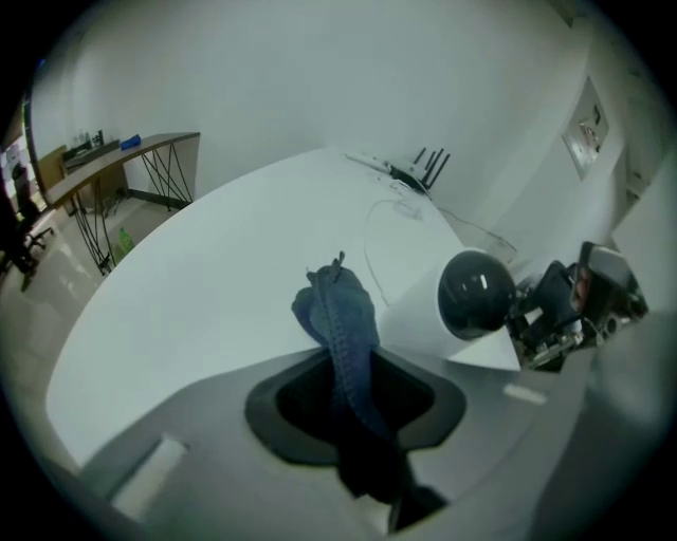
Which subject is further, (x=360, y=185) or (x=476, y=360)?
(x=360, y=185)

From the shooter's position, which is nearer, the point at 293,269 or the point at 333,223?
the point at 293,269

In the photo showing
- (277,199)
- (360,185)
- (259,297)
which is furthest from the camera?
(360,185)

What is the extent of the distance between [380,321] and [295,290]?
0.301 feet

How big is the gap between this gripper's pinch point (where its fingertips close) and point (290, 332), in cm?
5.7

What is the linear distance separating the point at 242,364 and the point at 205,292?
76 millimetres

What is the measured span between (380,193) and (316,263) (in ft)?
1.193

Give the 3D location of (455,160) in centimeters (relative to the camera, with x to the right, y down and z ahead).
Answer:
(63.5, -63.1, 70.0)

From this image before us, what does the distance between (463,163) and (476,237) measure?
499 mm

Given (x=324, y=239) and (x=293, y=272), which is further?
(x=324, y=239)

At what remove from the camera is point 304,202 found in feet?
0.897

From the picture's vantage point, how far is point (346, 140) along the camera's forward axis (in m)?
0.734

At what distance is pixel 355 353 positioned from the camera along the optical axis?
8.9cm

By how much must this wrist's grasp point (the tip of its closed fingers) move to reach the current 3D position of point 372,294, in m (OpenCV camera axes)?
(0.025, -0.024, 0.073)

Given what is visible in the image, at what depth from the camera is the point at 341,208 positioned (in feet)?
0.985

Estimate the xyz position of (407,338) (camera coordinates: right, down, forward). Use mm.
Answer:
(51, 57, 119)

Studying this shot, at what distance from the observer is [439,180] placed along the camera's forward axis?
2.592ft

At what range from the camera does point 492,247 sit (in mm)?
873

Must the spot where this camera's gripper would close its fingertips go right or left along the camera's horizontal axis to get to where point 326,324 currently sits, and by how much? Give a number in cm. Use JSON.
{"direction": "left", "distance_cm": 2.0}

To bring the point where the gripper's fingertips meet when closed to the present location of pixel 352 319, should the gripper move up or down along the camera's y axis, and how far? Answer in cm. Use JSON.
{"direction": "up", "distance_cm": 2.0}

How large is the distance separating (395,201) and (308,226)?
0.319m

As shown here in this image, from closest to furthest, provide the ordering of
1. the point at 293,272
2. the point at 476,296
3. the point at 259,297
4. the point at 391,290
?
the point at 476,296
the point at 259,297
the point at 293,272
the point at 391,290

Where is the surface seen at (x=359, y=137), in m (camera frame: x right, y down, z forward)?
(0.077, -0.718, 0.721)

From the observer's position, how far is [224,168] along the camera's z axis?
840 mm

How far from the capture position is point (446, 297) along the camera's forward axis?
90mm

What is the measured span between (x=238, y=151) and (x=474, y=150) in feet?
4.698

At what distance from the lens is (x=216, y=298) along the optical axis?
0.398ft
